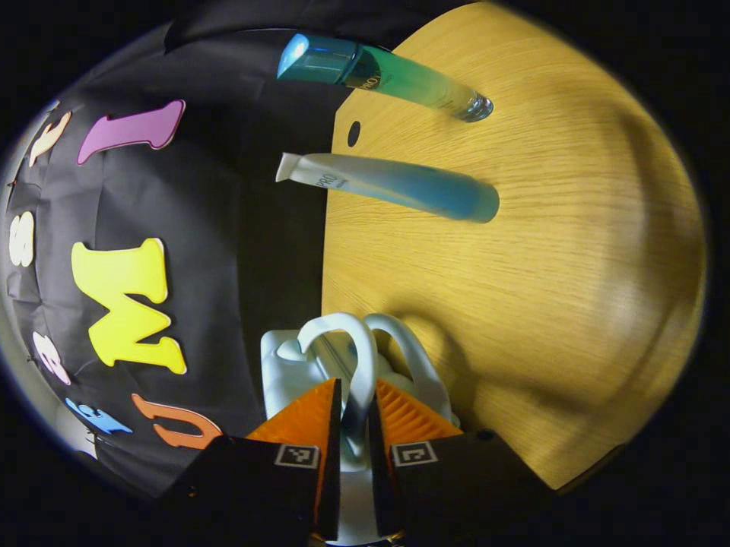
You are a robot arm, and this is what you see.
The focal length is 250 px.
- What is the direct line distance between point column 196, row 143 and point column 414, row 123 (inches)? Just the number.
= 17
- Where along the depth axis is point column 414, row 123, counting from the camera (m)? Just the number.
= 0.21
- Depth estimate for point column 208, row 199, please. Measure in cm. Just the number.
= 38
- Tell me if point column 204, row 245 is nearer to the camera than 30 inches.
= yep
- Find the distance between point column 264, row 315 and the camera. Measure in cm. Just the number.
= 47
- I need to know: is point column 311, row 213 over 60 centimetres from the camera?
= nope
